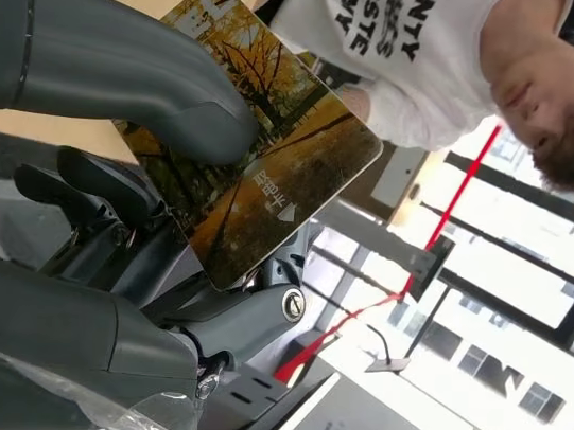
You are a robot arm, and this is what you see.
> Tell me the distance from the camera to point 531,275. [mm] Reply in plain English.
5003 millimeters from the camera.
> Depth reading at point 528,260? [mm] Reply in plain English.
Looks like 5024 millimeters.
> Estimate the true distance between point 423,64 and point 52,132. [mm] Reply in plain English.
Somewhere around 638 millimeters.
> Has point 423,64 got more than 1200 millimeters of space between it and the camera?
nope
